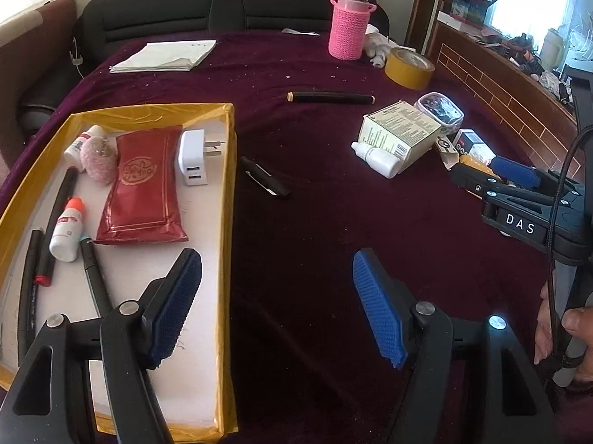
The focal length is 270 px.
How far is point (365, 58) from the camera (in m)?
0.572
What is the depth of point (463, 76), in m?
1.000
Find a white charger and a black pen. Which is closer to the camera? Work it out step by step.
White charger: pixel (193, 151), depth ≈ 24.5 cm
Black pen: pixel (257, 173), depth ≈ 28.0 cm
Comparison: 24.5 < 28.0
Closer: white charger
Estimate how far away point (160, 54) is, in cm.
50.8
